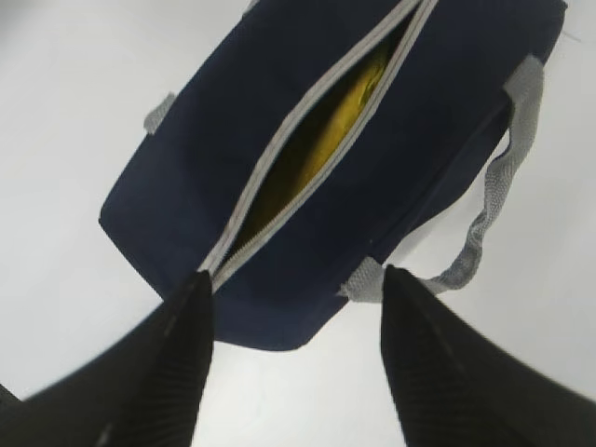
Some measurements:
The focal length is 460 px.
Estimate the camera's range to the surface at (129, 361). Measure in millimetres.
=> 78 mm
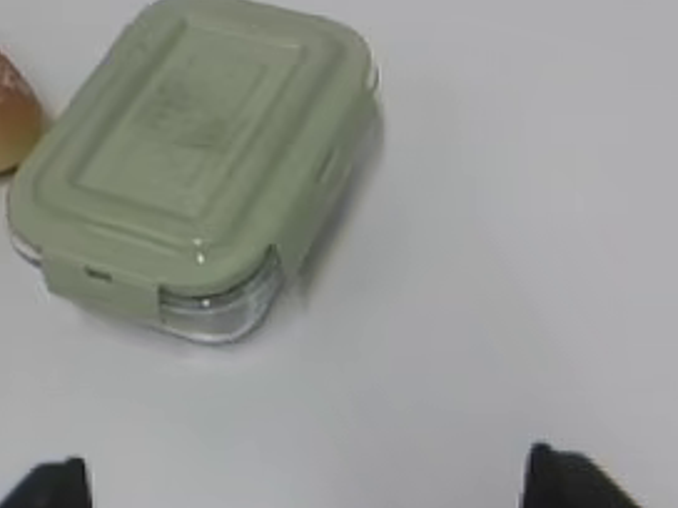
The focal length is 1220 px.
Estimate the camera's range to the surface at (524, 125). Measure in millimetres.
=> 523 mm
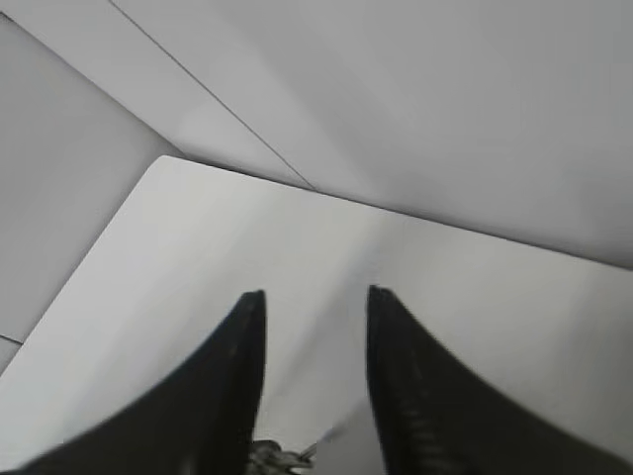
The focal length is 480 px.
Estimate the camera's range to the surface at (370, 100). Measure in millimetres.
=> 230 mm
